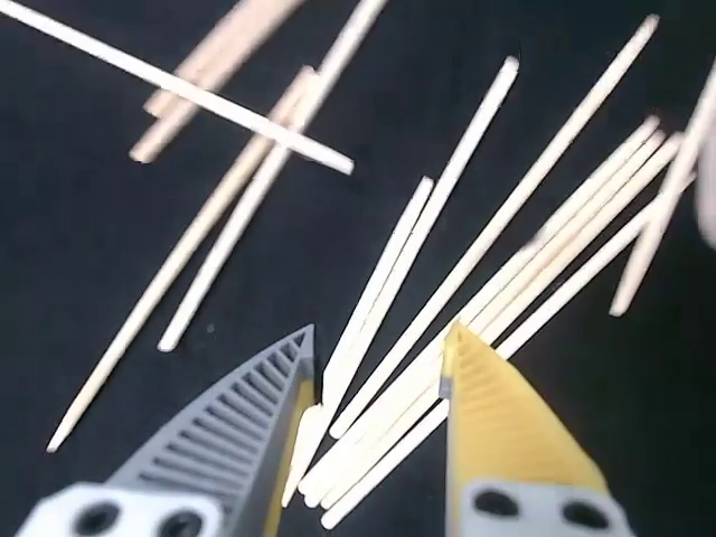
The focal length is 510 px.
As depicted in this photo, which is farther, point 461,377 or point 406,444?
point 406,444

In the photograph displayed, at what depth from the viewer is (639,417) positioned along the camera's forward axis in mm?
192

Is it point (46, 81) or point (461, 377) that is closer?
point (461, 377)

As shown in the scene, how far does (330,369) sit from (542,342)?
82 mm

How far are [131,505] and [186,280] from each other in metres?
0.143

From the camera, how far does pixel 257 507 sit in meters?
0.084

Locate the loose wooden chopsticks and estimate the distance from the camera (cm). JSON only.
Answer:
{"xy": [537, 267], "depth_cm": 19.0}

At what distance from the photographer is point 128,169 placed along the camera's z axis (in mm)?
208

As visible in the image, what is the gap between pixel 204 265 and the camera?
0.206m

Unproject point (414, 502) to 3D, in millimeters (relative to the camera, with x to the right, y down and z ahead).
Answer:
(28, 97, 205)

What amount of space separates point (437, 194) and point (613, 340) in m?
0.086

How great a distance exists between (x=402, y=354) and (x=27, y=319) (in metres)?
0.160

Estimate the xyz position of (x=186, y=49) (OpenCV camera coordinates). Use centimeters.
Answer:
(-6.3, -8.4, 20.2)

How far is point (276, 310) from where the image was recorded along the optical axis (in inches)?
8.08

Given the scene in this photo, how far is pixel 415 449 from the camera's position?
20.3 centimetres

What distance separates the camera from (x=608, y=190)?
7.25 inches

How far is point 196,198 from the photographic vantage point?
206 mm
